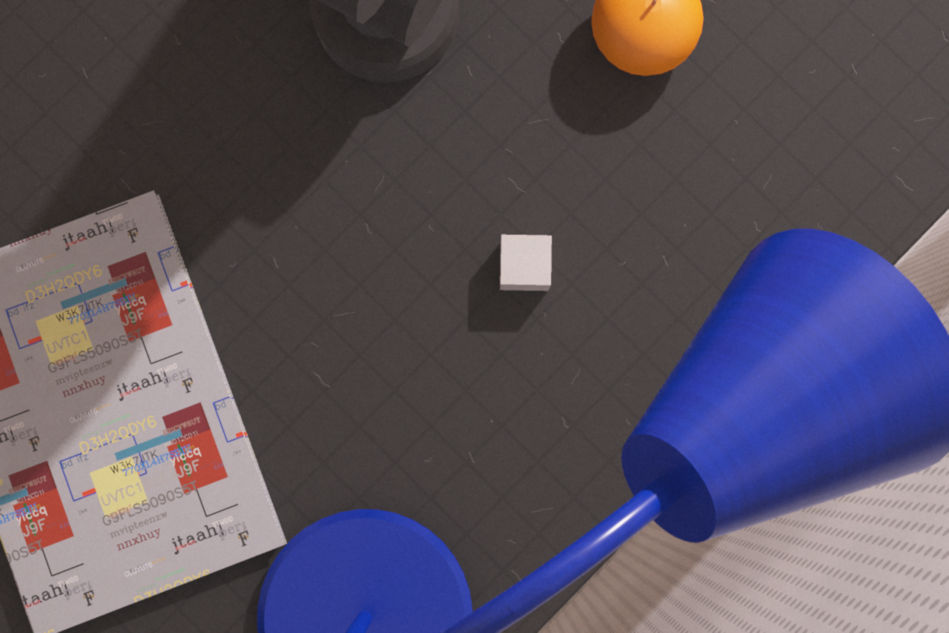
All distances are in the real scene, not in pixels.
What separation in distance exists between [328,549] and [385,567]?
3.6 cm

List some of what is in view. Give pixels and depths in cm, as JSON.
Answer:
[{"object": "block", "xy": [526, 262], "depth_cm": 88.2}]

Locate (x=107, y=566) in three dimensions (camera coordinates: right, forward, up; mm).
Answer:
(-223, 880, -152)

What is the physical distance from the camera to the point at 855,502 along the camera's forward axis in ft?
3.029

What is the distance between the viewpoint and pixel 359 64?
0.891 m

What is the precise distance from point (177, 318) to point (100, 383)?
0.202 feet

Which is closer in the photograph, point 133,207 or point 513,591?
point 513,591

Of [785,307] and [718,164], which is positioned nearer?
[785,307]

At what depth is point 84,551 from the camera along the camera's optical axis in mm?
881

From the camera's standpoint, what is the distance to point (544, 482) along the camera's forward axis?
2.949 ft

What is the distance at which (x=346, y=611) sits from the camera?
87.4cm

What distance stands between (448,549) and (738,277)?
43.5 centimetres

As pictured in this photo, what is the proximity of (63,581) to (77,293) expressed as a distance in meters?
0.176

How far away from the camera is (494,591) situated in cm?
89.2

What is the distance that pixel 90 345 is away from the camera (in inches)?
35.15

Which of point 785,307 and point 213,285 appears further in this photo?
point 213,285

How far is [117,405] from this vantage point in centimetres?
88.9

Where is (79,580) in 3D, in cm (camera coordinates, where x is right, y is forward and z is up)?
(-24.0, 87.9, -16.0)
